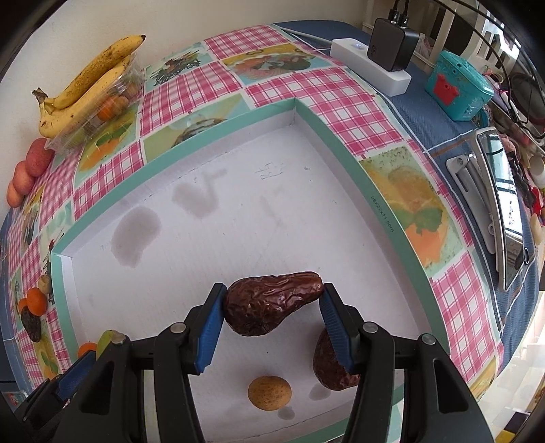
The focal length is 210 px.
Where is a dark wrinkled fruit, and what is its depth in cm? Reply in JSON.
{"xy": [256, 303], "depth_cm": 10.0}
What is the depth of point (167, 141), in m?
0.17
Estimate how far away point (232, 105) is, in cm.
17.8
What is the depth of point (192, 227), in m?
0.15
